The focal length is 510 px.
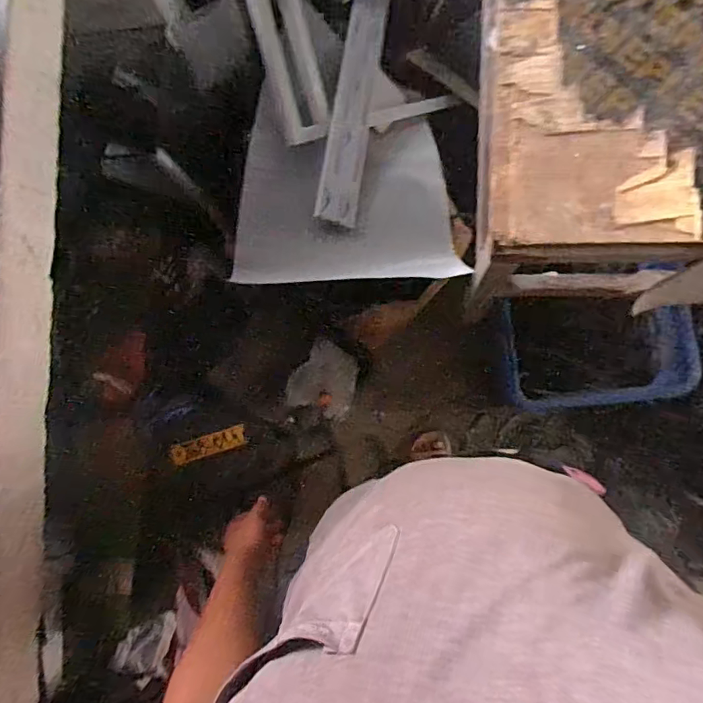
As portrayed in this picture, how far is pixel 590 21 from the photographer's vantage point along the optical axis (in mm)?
580

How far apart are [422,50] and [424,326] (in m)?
0.624

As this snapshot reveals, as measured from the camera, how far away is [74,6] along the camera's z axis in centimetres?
77.2

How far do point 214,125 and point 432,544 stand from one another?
110.0 cm

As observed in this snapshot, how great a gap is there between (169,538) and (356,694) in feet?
3.205

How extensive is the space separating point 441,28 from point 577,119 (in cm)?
83.5

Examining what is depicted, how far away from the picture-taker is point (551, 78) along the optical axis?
584 millimetres

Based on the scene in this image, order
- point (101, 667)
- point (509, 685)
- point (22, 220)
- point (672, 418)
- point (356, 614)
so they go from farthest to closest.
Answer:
point (672, 418) → point (101, 667) → point (22, 220) → point (356, 614) → point (509, 685)

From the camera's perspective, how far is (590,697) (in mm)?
196

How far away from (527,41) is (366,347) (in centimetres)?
76.6

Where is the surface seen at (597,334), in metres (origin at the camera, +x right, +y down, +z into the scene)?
(0.534, -0.032, 1.159)

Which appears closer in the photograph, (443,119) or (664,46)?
(664,46)

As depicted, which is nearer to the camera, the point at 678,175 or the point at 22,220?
the point at 678,175

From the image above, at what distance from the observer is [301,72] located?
103.3 cm

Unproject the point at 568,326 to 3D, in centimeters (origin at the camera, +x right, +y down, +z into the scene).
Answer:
(47.4, -5.2, 116.9)

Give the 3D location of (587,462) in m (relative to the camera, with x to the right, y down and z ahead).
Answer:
(0.567, 0.272, 1.264)

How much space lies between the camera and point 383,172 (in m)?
1.126

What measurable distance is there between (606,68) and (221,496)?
115.6 cm

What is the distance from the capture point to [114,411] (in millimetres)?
1039

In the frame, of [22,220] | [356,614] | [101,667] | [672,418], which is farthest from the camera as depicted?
[672,418]

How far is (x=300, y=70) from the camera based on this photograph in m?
1.030

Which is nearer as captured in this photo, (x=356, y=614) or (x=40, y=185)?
(x=356, y=614)

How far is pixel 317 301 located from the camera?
1234 millimetres
